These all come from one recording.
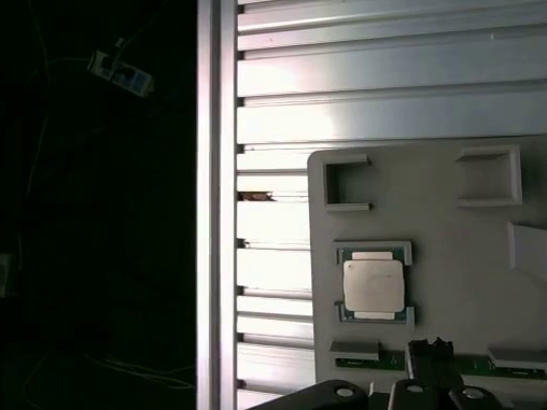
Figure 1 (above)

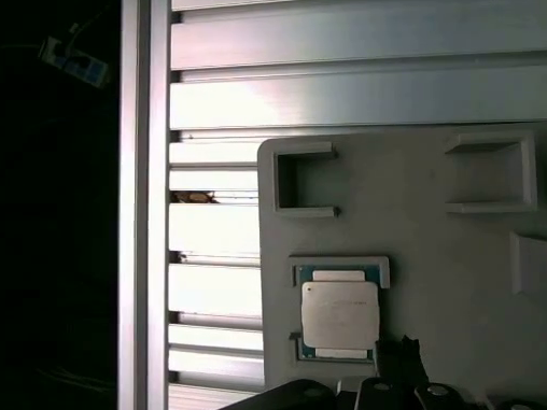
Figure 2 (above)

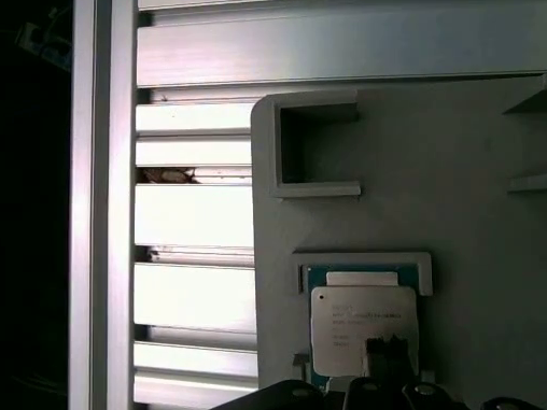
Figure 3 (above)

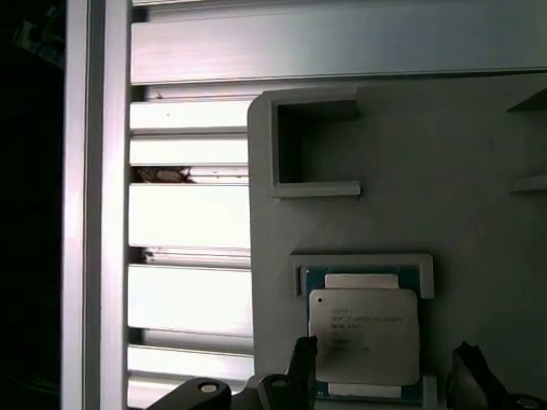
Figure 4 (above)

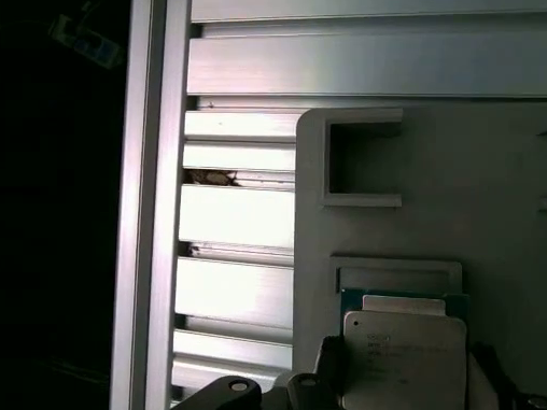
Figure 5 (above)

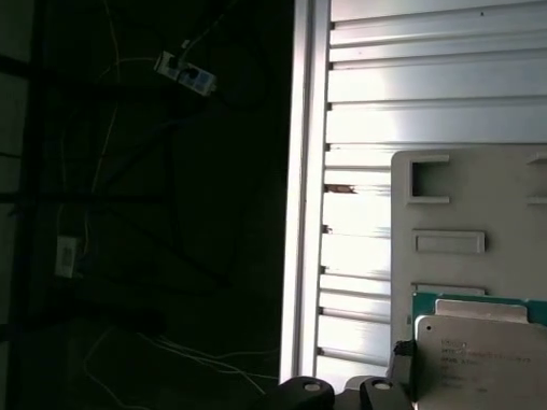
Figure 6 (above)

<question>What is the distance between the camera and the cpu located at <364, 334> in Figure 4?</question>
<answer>16.7 cm from the camera.</answer>
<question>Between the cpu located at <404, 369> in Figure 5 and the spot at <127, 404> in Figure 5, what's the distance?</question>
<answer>Looks like 13.5 cm.</answer>
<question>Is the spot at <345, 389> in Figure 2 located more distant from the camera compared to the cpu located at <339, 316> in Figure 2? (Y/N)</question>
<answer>N</answer>
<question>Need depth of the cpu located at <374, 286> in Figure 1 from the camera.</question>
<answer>It's about 30.9 cm away.</answer>
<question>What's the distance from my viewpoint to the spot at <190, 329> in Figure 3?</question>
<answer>About 20.8 cm from the camera.</answer>
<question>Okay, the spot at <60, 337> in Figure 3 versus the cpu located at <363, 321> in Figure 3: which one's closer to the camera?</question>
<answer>Should be the cpu located at <363, 321> in Figure 3.</answer>
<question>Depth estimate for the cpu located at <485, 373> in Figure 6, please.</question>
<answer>The cpu located at <485, 373> in Figure 6 sits about 14.7 cm away.</answer>
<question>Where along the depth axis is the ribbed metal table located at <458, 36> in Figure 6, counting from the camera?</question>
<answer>That's 32.1 cm.</answer>
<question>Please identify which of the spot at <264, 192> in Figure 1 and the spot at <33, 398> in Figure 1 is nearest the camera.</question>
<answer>The spot at <264, 192> in Figure 1, by the look of it.</answer>
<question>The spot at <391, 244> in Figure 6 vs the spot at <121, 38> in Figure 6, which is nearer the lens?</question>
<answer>The spot at <391, 244> in Figure 6 is the nearer one.</answer>
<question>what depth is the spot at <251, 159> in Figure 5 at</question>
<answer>It's 19.8 cm away.</answer>
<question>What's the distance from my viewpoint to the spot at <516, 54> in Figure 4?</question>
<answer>Estimated at 17.2 cm.</answer>
